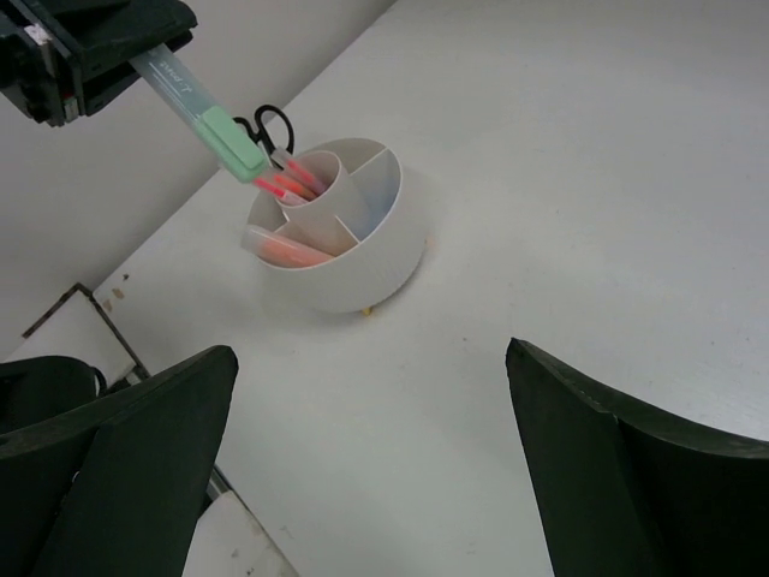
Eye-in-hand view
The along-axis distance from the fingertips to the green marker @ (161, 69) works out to nineteen centimetres.
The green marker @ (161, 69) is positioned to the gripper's left.
